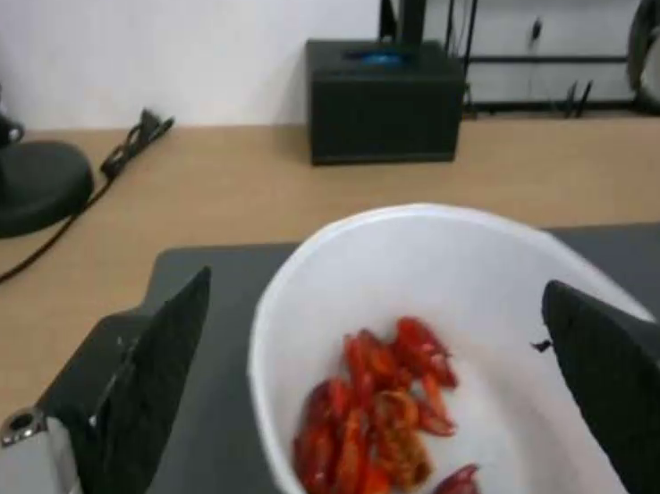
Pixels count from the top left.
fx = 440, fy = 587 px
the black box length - 0.203 m.
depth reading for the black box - 0.561 m.
